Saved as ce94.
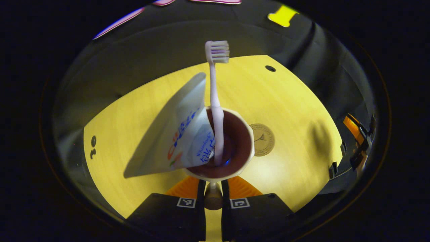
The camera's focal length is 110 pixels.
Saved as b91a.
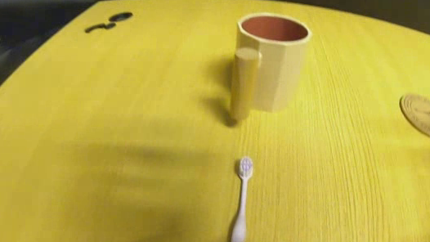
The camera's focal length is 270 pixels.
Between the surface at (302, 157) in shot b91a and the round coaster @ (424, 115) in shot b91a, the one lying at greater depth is the round coaster @ (424, 115) in shot b91a.
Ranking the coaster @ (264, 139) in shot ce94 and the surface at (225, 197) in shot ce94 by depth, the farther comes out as the coaster @ (264, 139) in shot ce94.
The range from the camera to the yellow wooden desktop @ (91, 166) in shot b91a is 10 inches.
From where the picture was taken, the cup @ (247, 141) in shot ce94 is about 4 inches away.
